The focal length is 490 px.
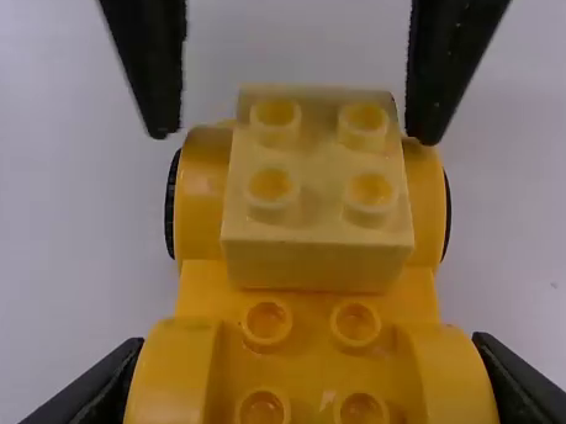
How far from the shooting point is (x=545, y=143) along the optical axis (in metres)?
0.149

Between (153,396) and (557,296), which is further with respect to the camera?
(557,296)

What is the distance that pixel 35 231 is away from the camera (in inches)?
4.90

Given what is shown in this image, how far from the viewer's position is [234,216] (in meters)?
0.082

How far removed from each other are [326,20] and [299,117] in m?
0.109

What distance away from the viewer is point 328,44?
0.173 m

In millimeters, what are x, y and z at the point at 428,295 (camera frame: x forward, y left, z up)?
(94, -28, -16)

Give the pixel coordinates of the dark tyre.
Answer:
(448, 217)

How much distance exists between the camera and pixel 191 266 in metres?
0.098

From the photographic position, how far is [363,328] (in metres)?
0.089

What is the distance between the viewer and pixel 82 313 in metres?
0.112

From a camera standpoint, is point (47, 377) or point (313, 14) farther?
point (313, 14)

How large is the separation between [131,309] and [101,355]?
0.44 inches

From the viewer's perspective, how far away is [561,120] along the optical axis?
0.156 meters

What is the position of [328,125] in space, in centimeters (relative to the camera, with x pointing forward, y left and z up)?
(9.1, -0.9, 1.7)

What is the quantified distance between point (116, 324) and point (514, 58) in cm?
16.2

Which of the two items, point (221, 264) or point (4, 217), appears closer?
point (221, 264)

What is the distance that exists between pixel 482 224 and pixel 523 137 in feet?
0.133
